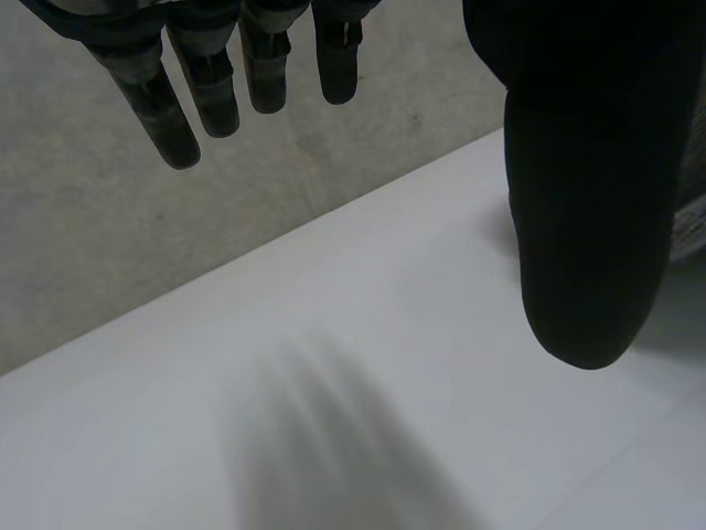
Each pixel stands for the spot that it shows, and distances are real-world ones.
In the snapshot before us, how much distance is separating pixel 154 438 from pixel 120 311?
0.317m

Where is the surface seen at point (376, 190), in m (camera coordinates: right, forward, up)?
(0.037, 0.703, 0.127)

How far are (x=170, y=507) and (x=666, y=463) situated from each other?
0.284m

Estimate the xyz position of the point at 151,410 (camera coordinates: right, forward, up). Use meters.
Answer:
(-0.176, 0.373, -0.123)

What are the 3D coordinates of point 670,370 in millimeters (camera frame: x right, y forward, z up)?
(191, 259, -62)

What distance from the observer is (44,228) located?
1.760 feet

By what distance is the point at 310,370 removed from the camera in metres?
0.353

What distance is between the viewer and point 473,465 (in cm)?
23.9

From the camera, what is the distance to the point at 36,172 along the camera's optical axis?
0.519m

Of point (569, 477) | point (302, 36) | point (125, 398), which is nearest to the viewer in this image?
point (569, 477)

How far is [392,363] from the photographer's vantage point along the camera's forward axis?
328 mm

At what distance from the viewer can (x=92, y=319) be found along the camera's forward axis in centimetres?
58.4

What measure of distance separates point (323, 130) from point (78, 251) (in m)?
0.374

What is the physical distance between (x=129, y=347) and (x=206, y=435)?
0.773ft

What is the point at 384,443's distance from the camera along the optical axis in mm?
268

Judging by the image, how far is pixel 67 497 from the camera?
1.006 ft

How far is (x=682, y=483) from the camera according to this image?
208 mm

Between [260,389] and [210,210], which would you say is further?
[210,210]

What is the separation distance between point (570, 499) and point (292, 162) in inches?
21.52

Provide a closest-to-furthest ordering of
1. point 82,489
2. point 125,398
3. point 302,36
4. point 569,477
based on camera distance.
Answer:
point 569,477
point 82,489
point 125,398
point 302,36

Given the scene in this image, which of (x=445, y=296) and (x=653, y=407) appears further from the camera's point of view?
(x=445, y=296)

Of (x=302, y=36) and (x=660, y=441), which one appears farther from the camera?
(x=302, y=36)

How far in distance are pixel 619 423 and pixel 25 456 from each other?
457 millimetres
